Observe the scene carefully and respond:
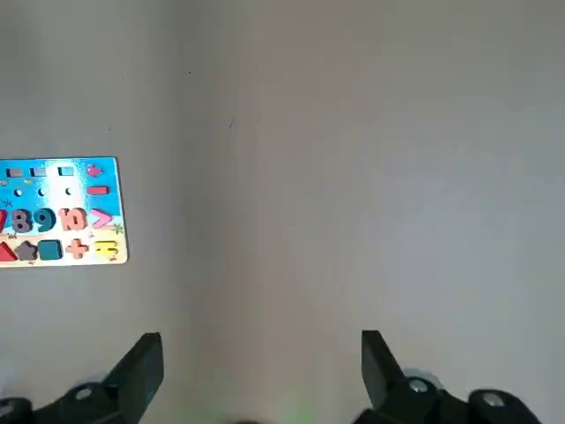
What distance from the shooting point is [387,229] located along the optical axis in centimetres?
57.5

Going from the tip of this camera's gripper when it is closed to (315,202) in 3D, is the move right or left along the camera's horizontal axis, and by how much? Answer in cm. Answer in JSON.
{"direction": "right", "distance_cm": 6.1}

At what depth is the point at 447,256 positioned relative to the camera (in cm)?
58.5

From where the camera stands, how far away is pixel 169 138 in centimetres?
54.3

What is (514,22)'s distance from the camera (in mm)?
514

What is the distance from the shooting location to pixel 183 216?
567mm

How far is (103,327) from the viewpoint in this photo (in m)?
0.602

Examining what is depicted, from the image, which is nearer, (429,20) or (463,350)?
(429,20)

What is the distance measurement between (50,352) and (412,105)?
2.474 ft

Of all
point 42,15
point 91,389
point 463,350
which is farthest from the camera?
point 463,350

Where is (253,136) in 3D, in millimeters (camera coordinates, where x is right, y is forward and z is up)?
(-47, 544, 123)

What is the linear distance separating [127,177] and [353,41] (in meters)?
0.415

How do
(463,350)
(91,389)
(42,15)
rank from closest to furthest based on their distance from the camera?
(91,389)
(42,15)
(463,350)

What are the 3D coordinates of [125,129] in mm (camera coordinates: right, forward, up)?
(-250, 539, 134)

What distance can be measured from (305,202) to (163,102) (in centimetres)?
27.5

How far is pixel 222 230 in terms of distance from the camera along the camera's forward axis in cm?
57.2

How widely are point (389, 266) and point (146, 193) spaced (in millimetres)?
426

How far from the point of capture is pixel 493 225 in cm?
57.5

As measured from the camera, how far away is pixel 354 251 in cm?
58.1

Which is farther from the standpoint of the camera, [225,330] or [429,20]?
[225,330]

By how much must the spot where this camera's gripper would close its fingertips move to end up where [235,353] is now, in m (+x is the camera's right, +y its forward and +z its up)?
(-0.079, 0.459, -0.198)

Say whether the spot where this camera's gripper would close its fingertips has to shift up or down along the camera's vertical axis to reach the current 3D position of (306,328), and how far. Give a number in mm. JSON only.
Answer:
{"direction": "down", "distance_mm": 149}

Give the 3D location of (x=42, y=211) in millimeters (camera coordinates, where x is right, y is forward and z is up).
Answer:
(-394, 555, 3)

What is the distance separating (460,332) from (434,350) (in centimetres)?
5.6

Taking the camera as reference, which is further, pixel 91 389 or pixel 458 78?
pixel 458 78

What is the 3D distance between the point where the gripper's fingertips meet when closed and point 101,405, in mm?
76

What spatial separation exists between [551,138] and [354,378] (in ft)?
1.734
